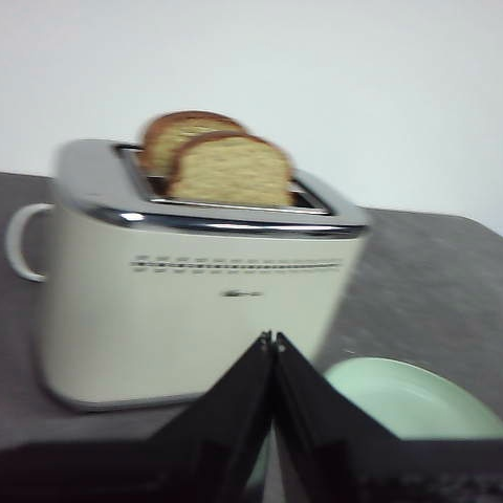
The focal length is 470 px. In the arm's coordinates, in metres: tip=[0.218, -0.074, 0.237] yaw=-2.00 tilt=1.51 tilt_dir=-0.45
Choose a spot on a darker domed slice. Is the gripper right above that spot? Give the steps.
Darker domed slice: at (176, 127)
Where the gripper would land: below the image
Offset right in the image: about -0.077 m
Offset up in the image: about 0.284 m
Image right, in the arm's axes = (cos(yaw), sin(yaw)) = (cos(-2.00), sin(-2.00)) = (-0.416, -0.909)
Image up, in the arm's axes = (-sin(yaw), cos(yaw)) = (0.909, -0.416)
Move = offset right * image right + offset up * image up = -0.077 * (-0.416, -0.909) + 0.284 * (0.909, -0.416) = (0.290, -0.048) m
Target = tip + move = (0.218, -0.074) + (0.290, -0.048) = (0.508, -0.122) m
Length of the move = sqrt(0.290^2 + (-0.048)^2) = 0.294 m
Lined up (within 0.02 m)? 0.294 >= 0.02, so no
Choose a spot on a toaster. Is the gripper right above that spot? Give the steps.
Toaster: at (192, 304)
Where the gripper would land: below the image
Offset right in the image: about -0.029 m
Offset up in the image: about 0.187 m
Image right, in the arm's axes = (cos(yaw), sin(yaw)) = (cos(-2.00), sin(-2.00)) = (-0.416, -0.909)
Image up, in the arm's axes = (-sin(yaw), cos(yaw)) = (0.909, -0.416)
Move = offset right * image right + offset up * image up = -0.029 * (-0.416, -0.909) + 0.187 * (0.909, -0.416) = (0.182, -0.051) m
Target = tip + move = (0.218, -0.074) + (0.182, -0.051) = (0.400, -0.125) m
Length of the move = sqrt(0.182^2 + (-0.051)^2) = 0.189 m
Lined up (within 0.02 m)? 0.189 >= 0.02, so no
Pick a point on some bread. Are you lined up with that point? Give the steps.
Bread: at (232, 173)
Where the gripper would land: below the image
Offset right in the image: about -0.024 m
Offset up in the image: about 0.242 m
Image right, in the arm's axes = (cos(yaw), sin(yaw)) = (cos(-2.00), sin(-2.00)) = (-0.416, -0.909)
Image up, in the arm's axes = (-sin(yaw), cos(yaw)) = (0.909, -0.416)
Move = offset right * image right + offset up * image up = -0.024 * (-0.416, -0.909) + 0.242 * (0.909, -0.416) = (0.230, -0.079) m
Target = tip + move = (0.218, -0.074) + (0.230, -0.079) = (0.448, -0.153) m
Length of the move = sqrt(0.230^2 + (-0.079)^2) = 0.243 m
Lined up (within 0.02 m)? 0.243 >= 0.02, so no
